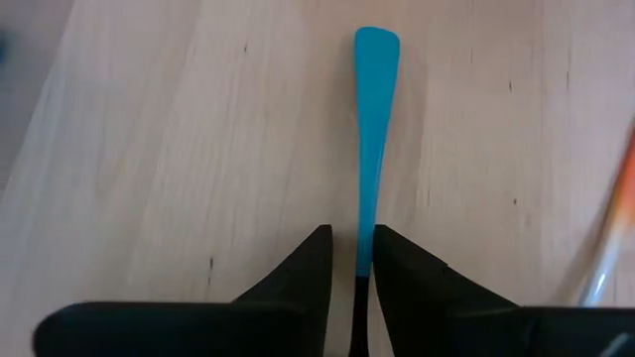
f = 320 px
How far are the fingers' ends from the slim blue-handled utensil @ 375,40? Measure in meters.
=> Straight-line range from the fingertips to the slim blue-handled utensil @ 375,40: 0.069 meters.
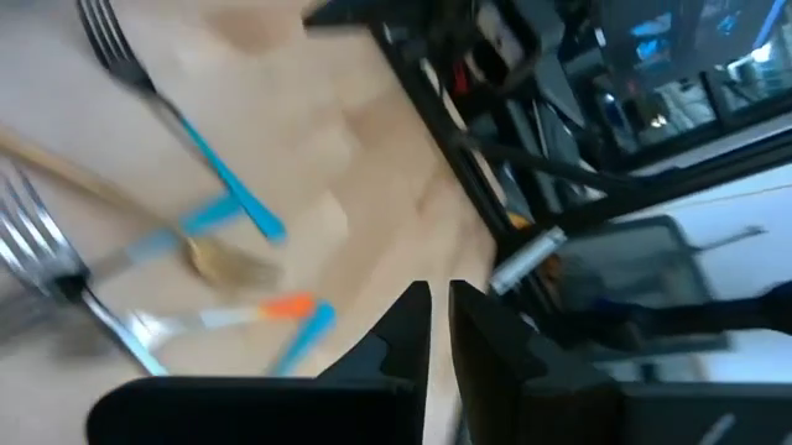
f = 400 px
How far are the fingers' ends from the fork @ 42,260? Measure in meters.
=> Straight-line range from the fingertips to the fork @ 42,260: 0.206 meters.
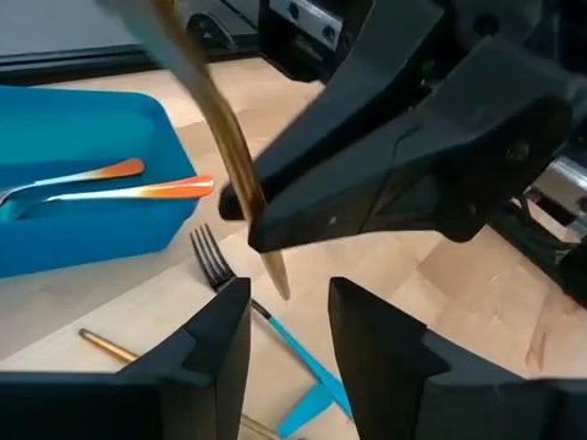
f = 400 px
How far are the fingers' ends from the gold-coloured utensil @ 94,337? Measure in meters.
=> Straight-line range from the fingertips to the gold-coloured utensil @ 94,337: 0.194 meters.
